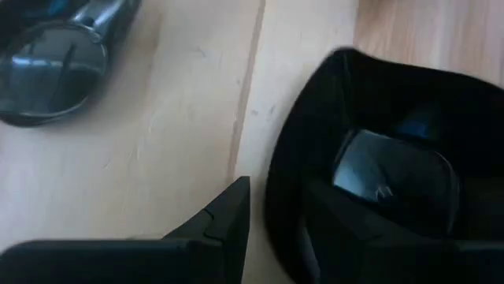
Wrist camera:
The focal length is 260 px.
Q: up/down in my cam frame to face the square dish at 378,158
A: up
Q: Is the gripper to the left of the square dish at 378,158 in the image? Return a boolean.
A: True
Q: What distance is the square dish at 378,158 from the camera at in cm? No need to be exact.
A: 11
